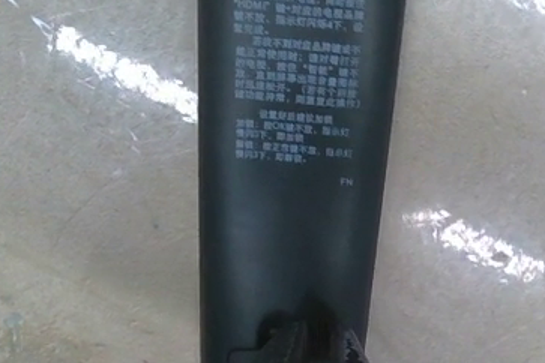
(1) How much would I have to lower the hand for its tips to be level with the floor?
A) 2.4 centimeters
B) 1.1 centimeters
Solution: A) 2.4 centimeters
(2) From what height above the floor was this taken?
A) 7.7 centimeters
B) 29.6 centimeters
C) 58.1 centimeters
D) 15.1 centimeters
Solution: D) 15.1 centimeters
